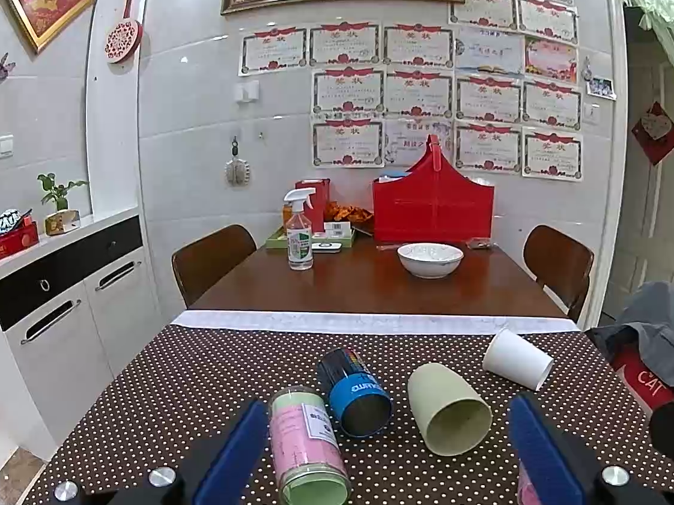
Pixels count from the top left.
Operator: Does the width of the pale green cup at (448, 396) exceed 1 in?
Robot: yes
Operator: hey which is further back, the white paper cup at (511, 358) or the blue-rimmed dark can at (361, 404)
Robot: white paper cup
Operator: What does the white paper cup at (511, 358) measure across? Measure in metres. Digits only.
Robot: 0.059
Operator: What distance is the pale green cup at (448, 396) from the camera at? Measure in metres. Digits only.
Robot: 0.374
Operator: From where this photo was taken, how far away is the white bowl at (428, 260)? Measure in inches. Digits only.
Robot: 34.4
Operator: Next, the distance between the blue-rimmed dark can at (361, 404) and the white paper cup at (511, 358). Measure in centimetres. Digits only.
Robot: 22.2
